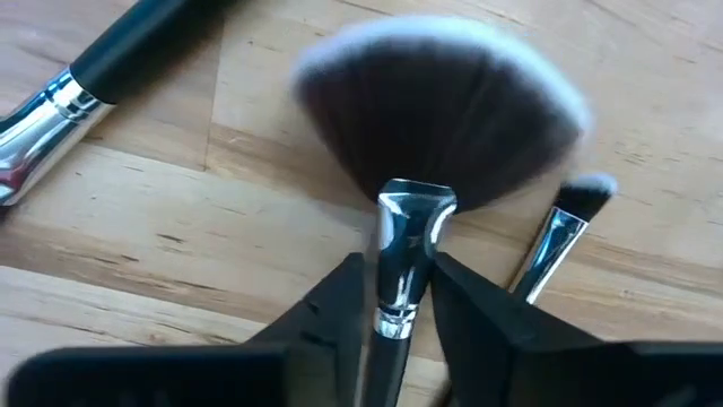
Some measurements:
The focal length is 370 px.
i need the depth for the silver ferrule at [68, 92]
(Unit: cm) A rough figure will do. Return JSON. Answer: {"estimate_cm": 8}
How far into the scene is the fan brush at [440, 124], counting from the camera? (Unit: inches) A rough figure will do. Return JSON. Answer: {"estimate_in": 3}
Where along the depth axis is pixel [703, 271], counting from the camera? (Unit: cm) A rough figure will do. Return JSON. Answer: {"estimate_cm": 10}
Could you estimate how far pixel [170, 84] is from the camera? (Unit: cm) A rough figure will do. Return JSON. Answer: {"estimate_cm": 8}
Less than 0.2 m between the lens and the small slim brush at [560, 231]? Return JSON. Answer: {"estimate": true}
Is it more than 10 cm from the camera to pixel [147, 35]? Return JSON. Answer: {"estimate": false}
